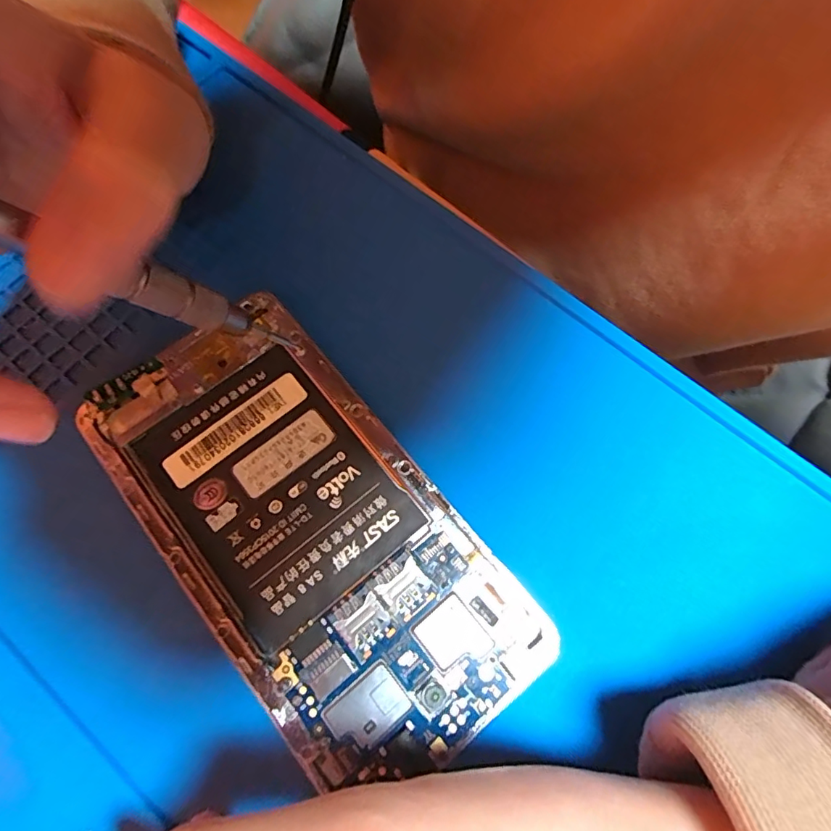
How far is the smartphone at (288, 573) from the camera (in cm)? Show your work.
Edge pixels: (184, 336), (462, 750)
Physical size across the view ≈ 14.1 cm
Size in pixels = √((462 - 184)² + (750 - 336)²) = 499 px
Focal length ≈ 500 px
Distance from the camera = focal length · physical size / size in pixels = 500 · 14.1 / 499 = 14.1 cm
